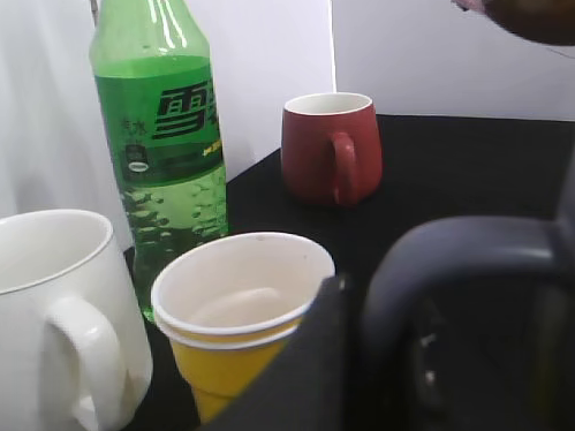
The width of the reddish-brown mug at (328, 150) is 8.7 cm.
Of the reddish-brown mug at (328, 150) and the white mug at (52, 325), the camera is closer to the white mug.
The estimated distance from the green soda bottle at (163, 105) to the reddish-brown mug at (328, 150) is 18.5 cm.
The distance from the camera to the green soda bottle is 29.4 cm.
